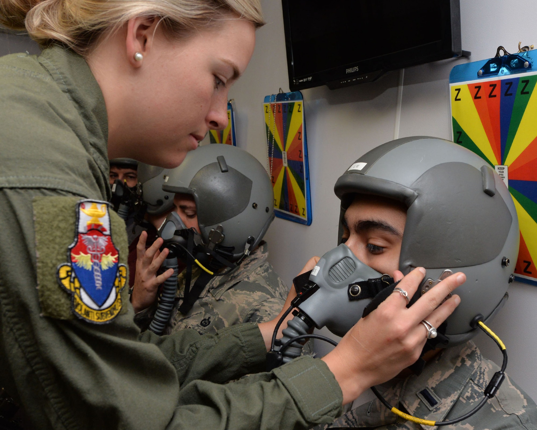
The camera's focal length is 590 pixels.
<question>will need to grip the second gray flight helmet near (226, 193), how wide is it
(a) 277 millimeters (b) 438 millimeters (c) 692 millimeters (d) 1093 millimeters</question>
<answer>a</answer>
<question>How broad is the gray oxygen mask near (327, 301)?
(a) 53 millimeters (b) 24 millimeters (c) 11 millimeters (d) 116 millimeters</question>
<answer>d</answer>
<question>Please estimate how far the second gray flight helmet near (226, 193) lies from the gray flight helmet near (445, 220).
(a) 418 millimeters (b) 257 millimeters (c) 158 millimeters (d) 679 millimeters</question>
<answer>d</answer>
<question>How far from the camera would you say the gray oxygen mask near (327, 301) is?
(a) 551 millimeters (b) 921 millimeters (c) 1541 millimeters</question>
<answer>b</answer>
